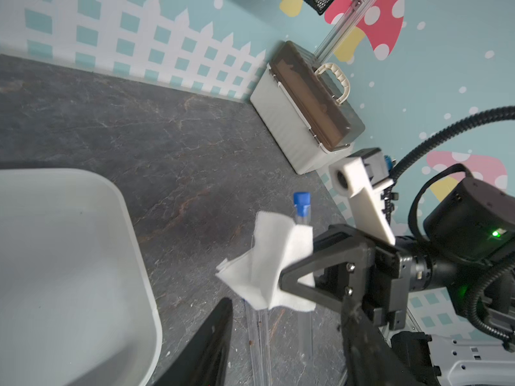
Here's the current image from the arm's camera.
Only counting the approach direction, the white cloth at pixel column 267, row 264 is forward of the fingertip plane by 8 cm.
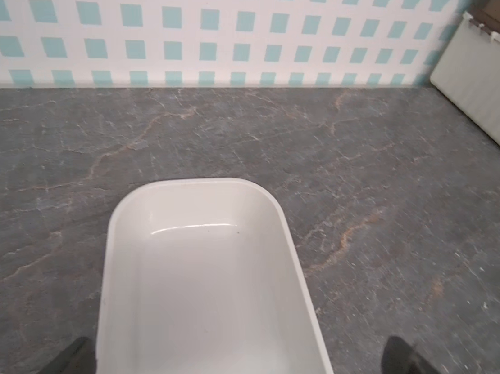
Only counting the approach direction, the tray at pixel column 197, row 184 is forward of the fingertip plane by 21 cm.
